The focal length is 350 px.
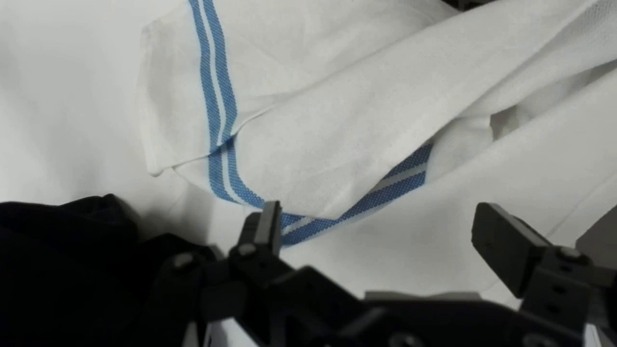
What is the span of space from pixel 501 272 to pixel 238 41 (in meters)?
0.231

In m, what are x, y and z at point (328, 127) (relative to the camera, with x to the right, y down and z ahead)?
(0.013, -0.028, 0.217)

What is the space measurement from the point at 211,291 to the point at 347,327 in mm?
50

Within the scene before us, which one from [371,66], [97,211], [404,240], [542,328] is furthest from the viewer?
[97,211]

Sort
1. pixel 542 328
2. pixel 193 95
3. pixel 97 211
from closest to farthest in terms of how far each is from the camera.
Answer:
1. pixel 542 328
2. pixel 193 95
3. pixel 97 211

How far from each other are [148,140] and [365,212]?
7.01 inches

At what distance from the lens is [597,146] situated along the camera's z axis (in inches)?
7.65

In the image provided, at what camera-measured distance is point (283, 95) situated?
0.250 metres

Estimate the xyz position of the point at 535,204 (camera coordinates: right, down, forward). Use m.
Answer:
(0.134, 0.018, 0.208)

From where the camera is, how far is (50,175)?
0.392 m

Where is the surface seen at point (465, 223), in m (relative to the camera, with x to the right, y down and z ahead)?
(0.095, 0.030, 0.213)

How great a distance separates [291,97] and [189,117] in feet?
0.304

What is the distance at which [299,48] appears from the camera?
0.252 metres

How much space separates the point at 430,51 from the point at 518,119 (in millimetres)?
69

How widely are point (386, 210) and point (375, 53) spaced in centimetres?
9.6

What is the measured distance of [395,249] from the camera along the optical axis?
229mm

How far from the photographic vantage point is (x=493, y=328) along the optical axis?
8.6 cm

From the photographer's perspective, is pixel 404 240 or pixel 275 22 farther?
pixel 275 22

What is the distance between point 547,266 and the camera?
10.8 cm

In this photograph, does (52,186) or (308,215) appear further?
(52,186)

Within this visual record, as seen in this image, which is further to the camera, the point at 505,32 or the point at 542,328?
the point at 505,32

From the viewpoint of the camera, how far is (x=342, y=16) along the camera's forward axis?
24.3 centimetres

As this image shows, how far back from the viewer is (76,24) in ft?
1.165
